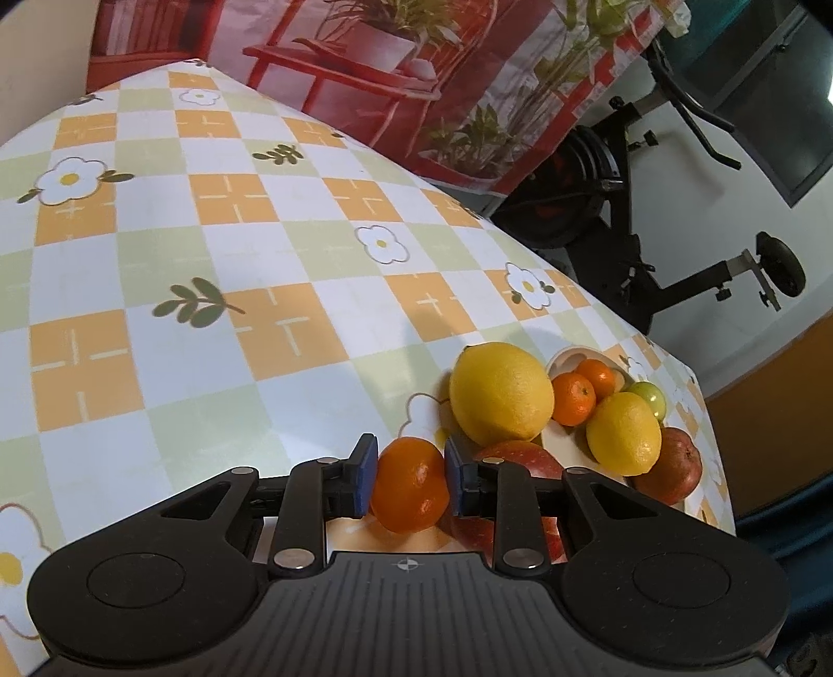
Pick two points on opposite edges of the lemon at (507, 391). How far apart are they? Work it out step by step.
True span ≈ 5.6 cm
Opposite edges: (449, 398), (551, 386)
Apparent span = √((551 - 449)² + (398 - 386)²) = 103 px
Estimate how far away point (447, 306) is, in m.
0.28
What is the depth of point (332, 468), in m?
0.11
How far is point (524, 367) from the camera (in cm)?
19.7
